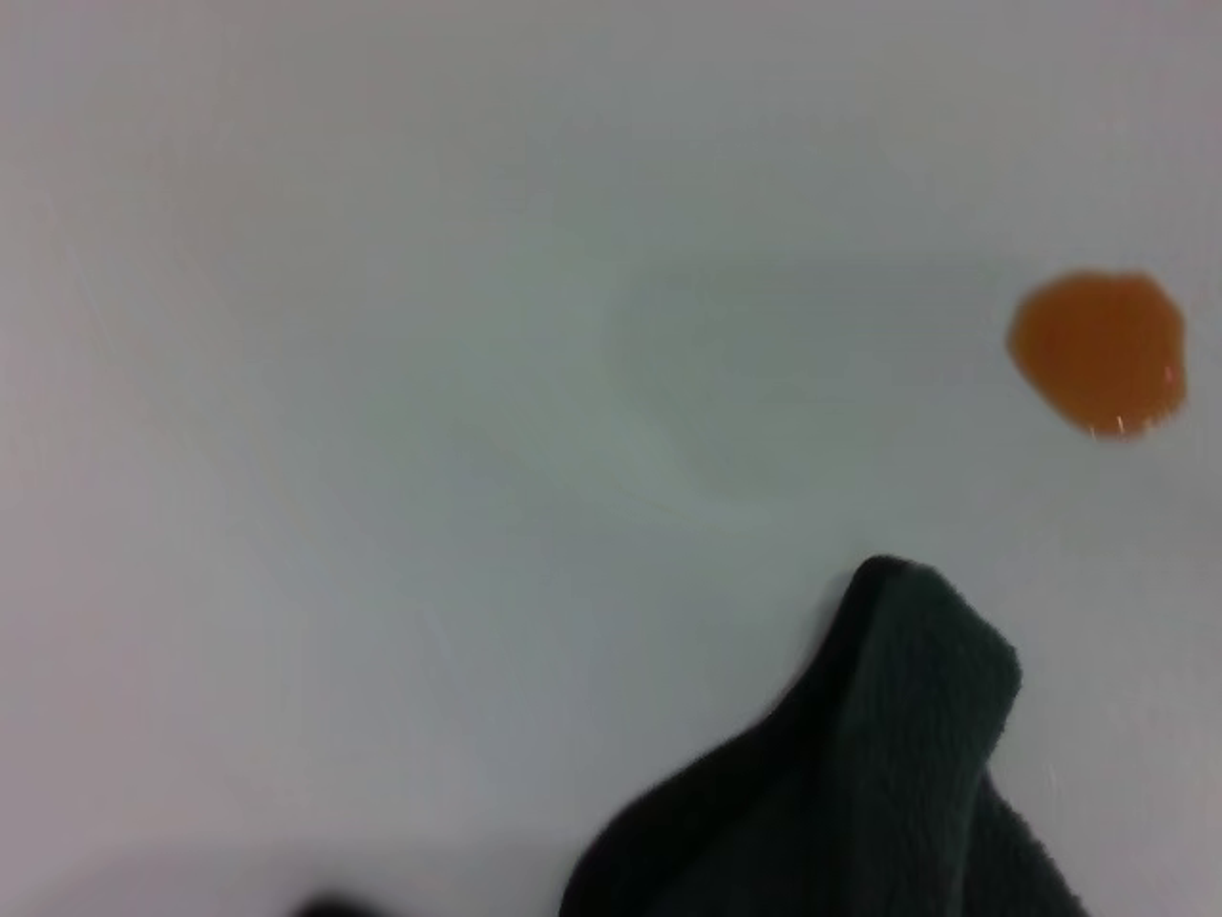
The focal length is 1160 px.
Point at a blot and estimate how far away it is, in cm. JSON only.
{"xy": [1100, 352], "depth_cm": 26.6}
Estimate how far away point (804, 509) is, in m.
0.243
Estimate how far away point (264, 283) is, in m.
0.261
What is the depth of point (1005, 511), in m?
0.247
